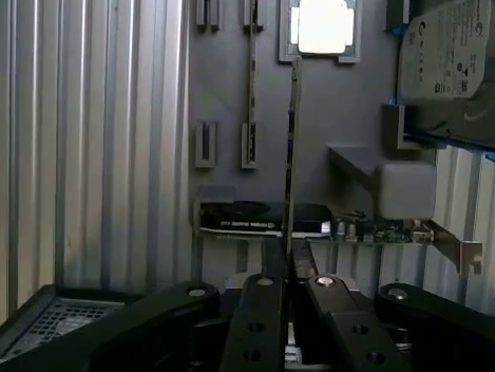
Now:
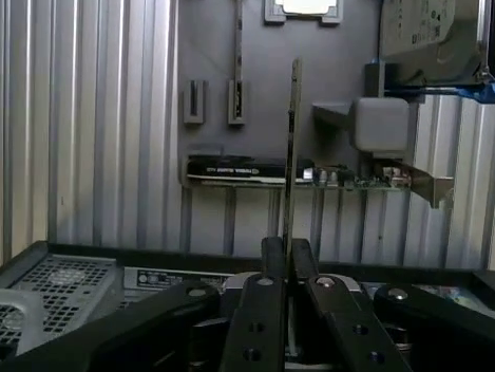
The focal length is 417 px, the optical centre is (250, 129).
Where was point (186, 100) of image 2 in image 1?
[197, 143]
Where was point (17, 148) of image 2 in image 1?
[23, 189]
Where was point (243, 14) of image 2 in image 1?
[256, 54]
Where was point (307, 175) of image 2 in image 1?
[325, 229]
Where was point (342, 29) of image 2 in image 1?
[359, 68]
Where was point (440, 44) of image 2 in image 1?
[468, 100]
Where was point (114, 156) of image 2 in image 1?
[122, 198]
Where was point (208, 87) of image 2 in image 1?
[220, 129]
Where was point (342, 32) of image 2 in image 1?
[359, 71]
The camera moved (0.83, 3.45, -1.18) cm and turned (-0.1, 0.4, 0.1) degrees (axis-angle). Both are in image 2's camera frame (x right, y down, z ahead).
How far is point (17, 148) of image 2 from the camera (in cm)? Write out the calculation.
Same point in image 1: (23, 189)
Lens distortion: small
With the camera's turn undone = (23, 189) rotated by (0.1, -0.4, -0.1) degrees = (19, 189)
Parallax in y = 189 - 148 = 41 px
Pixels from centre = 189 - 129 = 60 px
Depth = (focal length · move down - pixels from centre · move ahead) / parallax = (417 · 3.45 - 60 · (-1.18)) / 41 = (1438.65 - (-70.8)) / 41 = 1509.45 / 41 = 36.8 cm
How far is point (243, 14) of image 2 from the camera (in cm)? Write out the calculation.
Same point in image 1: (256, 54)
Lens distortion: small
With the camera's turn undone = (256, 54) rotated by (0.1, -0.4, -0.1) degrees = (253, 53)
Parallax in y = 53 - 14 = 39 px
Pixels from centre = 53 - 129 = -76 px
Depth = (focal length · move down - pixels from centre · move ahead) / parallax = (417 · 3.45 - (-76) · (-1.18)) / 39 = (1438.65 - 89.68) / 39 = 1348.97 / 39 = 34.6 cm
